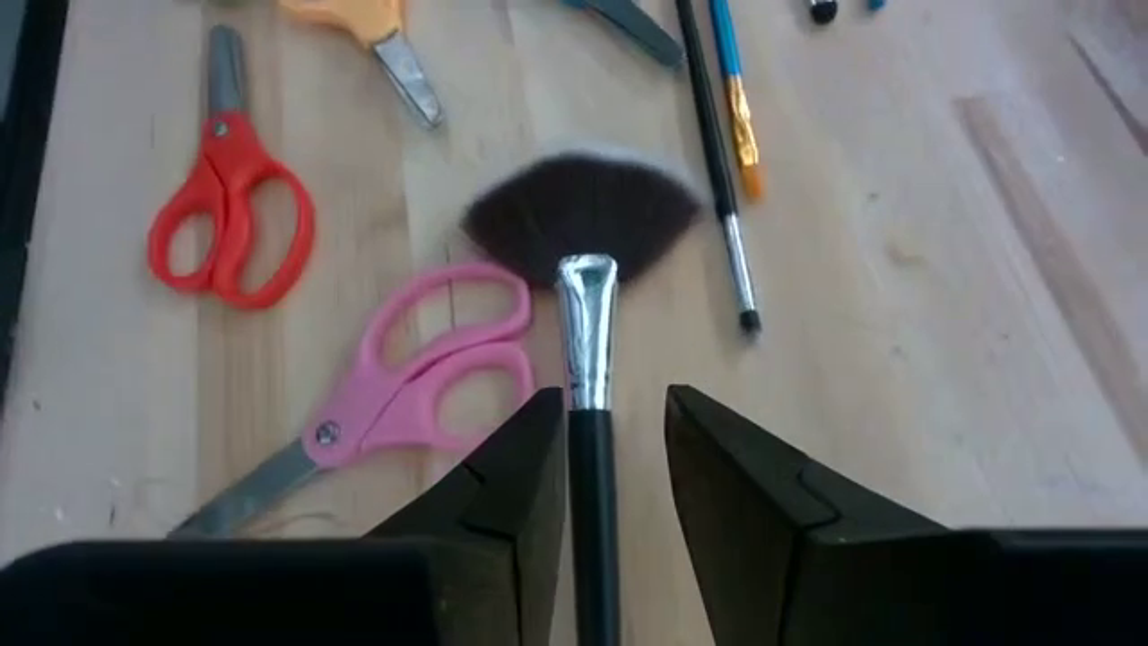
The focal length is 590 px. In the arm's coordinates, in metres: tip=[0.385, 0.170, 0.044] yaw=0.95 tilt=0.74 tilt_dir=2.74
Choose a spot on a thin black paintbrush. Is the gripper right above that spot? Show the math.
Thin black paintbrush: at (695, 56)
Spot straight below the gripper: (647, 460)
Error right in the image ≈ 0.023 m
Error up in the image ≈ 0.132 m
Image right, in the arm's axes = (cos(yaw), sin(yaw)) = (cos(0.95), sin(0.95)) = (0.582, 0.813)
Image up, in the arm's axes = (-sin(yaw), cos(yaw)) = (-0.813, 0.582)
Move = error right × image right + error up × image up = 0.023 × (0.582, 0.813) + 0.132 × (-0.813, 0.582) = (-0.094, 0.096) m
Goal = tip + move = (0.385, 0.170) + (-0.094, 0.096) = (0.291, 0.266) m
Length of the move = √((-0.094)² + 0.096²) = 0.134 m
Lined up (within 0.02 m)? 0.134 ≥ 0.02, so no
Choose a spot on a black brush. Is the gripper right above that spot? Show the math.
Black brush: at (583, 218)
Spot straight below the gripper: (647, 460)
Error right in the image ≈ -0.014 m
Error up in the image ≈ 0.070 m
Image right, in the arm's axes = (cos(yaw), sin(yaw)) = (cos(0.95), sin(0.95)) = (0.582, 0.813)
Image up, in the arm's axes = (-sin(yaw), cos(yaw)) = (-0.813, 0.582)
Move = error right × image right + error up × image up = -0.014 × (0.582, 0.813) + 0.070 × (-0.813, 0.582) = (-0.065, 0.029) m
Goal = tip + move = (0.385, 0.170) + (-0.065, 0.029) = (0.320, 0.199) m
Length of the move = √((-0.065)² + 0.029²) = 0.071 m
Lined up (within 0.02 m)? 0.071 ≥ 0.02, so no
